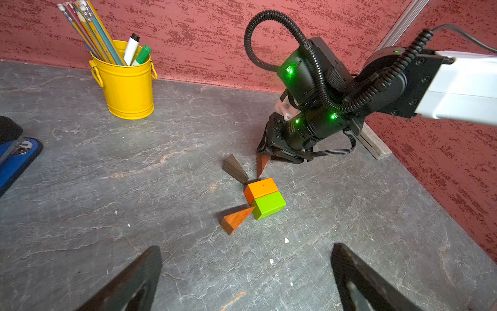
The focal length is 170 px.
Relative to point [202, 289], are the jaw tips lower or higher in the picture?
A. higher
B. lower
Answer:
A
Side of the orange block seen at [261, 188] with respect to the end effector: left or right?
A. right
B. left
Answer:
A
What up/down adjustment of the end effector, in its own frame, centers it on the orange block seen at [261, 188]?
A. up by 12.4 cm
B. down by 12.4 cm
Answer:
B
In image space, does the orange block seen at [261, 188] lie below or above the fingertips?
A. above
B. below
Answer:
A
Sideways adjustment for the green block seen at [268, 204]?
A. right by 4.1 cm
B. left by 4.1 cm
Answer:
A
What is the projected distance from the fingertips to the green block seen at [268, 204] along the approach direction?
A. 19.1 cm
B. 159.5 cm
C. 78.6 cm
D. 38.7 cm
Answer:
A
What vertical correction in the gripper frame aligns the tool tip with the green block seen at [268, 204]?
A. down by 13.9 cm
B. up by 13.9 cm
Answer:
A
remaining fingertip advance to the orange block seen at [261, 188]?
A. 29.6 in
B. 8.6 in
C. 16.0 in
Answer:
B
